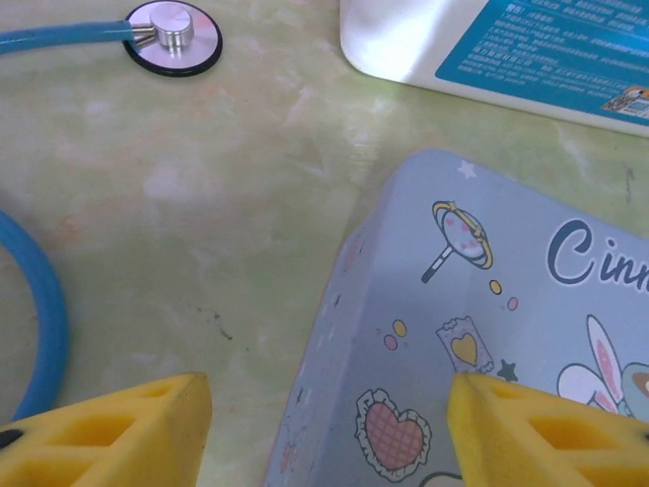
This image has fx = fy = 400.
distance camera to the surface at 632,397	4.2 inches
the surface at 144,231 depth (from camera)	6.4 inches
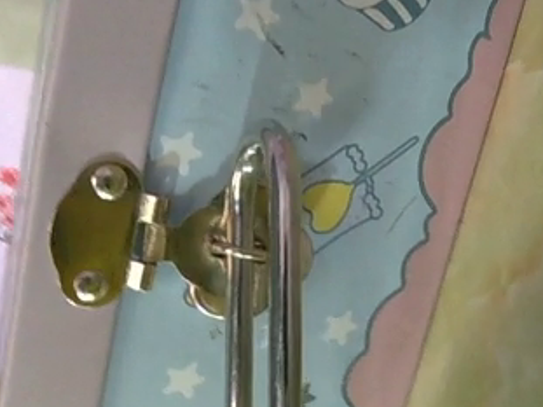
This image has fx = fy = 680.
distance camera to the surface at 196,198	4.3 inches
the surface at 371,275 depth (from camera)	4.8 inches
